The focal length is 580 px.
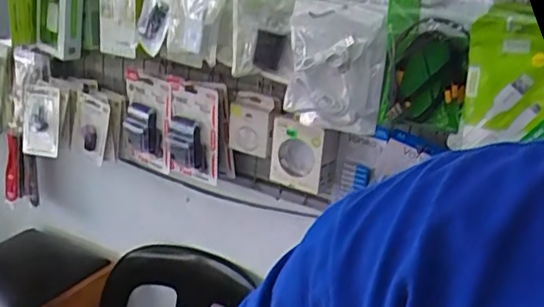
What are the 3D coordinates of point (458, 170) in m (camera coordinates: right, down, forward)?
(0.085, 0.008, 0.262)

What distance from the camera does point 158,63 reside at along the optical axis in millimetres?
1141

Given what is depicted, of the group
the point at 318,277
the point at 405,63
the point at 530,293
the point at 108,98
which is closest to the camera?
the point at 530,293

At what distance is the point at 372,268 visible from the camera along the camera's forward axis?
0.845 feet

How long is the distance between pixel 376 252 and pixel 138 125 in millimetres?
917

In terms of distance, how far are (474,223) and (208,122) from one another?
84.7 cm

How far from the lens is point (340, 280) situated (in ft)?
0.883

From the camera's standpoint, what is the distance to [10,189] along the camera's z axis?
1.362 meters

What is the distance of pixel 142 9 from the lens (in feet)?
2.831

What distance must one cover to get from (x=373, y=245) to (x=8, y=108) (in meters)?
1.184

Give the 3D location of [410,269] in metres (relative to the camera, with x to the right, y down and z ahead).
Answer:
(0.058, 0.048, 0.238)

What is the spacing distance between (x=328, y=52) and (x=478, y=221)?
552 mm

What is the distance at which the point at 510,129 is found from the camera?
0.658 metres

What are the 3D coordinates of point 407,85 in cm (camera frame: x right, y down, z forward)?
(17.7, -8.8, 75.2)

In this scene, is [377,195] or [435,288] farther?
[377,195]

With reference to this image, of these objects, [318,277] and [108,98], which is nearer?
[318,277]

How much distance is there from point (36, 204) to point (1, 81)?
0.318m

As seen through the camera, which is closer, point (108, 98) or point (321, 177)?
point (321, 177)

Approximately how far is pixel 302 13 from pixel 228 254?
648 mm

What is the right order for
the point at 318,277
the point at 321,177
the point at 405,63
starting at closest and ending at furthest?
the point at 318,277, the point at 405,63, the point at 321,177

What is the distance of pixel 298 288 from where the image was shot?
29.5 centimetres

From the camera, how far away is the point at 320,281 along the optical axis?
281mm

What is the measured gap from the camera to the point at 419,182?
271mm
